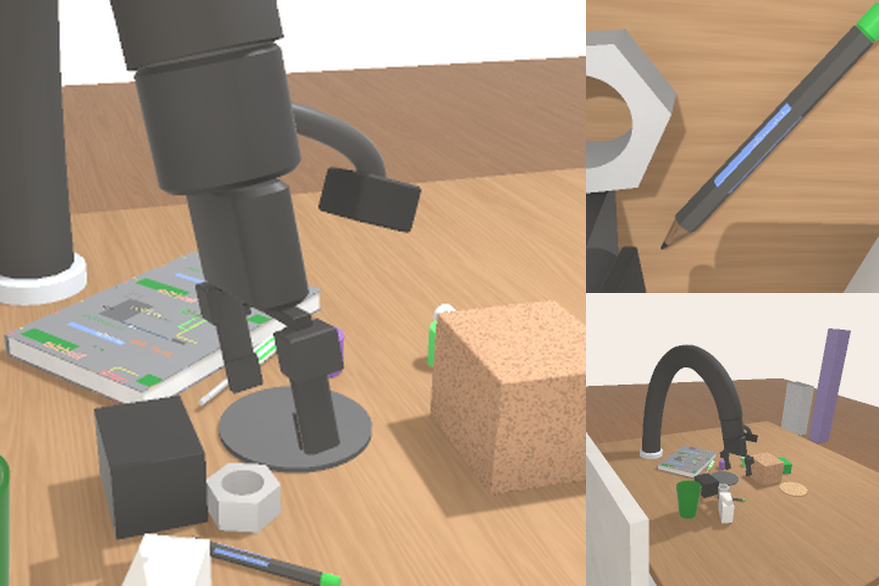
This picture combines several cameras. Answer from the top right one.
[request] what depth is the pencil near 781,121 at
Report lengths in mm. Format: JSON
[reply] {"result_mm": 186}
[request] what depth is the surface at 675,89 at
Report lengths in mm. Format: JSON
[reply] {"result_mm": 190}
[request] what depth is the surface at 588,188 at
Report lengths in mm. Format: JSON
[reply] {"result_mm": 178}
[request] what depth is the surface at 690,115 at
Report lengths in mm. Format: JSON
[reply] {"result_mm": 193}
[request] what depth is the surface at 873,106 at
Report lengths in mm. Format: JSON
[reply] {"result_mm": 193}
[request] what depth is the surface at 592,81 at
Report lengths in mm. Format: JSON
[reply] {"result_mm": 189}
